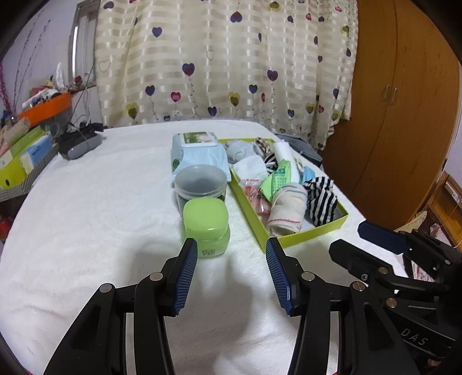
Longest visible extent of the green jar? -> about 6.8 cm
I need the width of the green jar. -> about 4.6 cm
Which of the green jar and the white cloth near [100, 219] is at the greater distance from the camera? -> the white cloth
